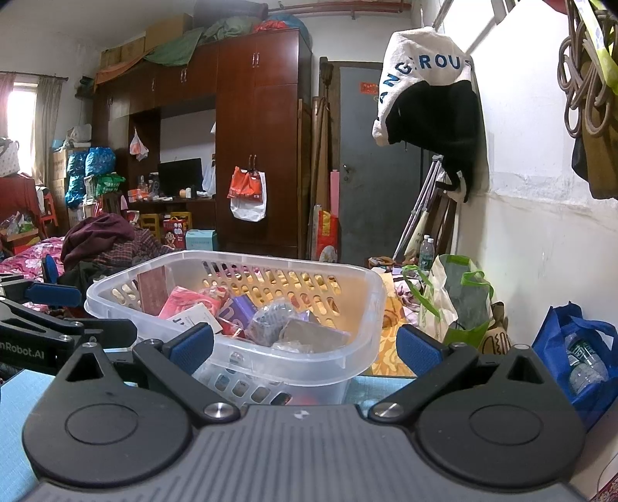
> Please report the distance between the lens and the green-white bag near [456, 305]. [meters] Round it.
~0.66 meters
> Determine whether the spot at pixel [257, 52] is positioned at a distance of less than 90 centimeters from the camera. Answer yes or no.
No
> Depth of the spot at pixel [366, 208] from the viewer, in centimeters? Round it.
~261 centimeters
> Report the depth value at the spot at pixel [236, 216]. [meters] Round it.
~2.48 meters
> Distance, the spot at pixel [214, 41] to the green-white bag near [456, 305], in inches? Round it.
~114 inches
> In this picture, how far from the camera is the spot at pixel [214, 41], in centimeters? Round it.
~207 centimeters
